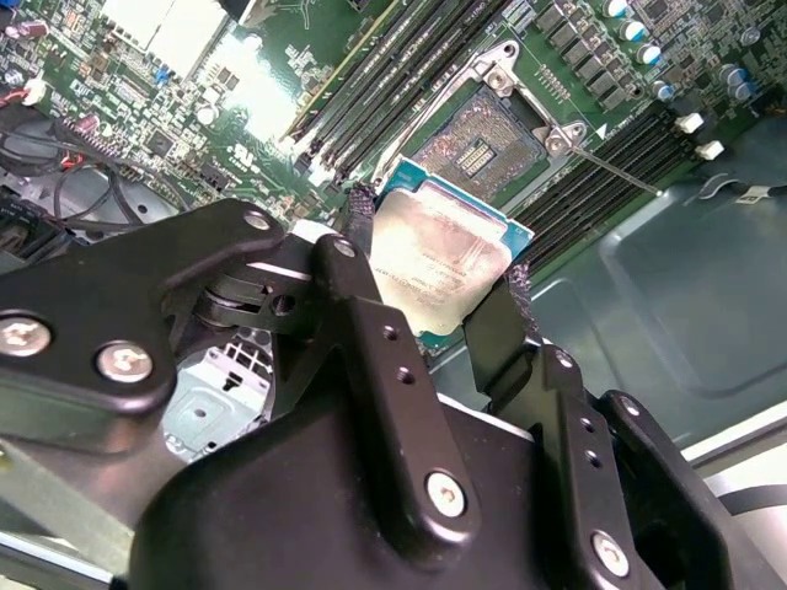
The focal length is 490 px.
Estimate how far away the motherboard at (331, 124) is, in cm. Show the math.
Real size ≈ 34.7 cm
Opposite edges: (95, 124), (750, 124)
Apparent size = 750 - 95 = 655 px
Depth = focal length * real size / apparent size = 490 * 34.7 / 655 = 26.0 cm
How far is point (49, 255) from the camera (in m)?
0.238
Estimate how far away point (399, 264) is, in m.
0.147
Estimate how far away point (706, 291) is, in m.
0.217
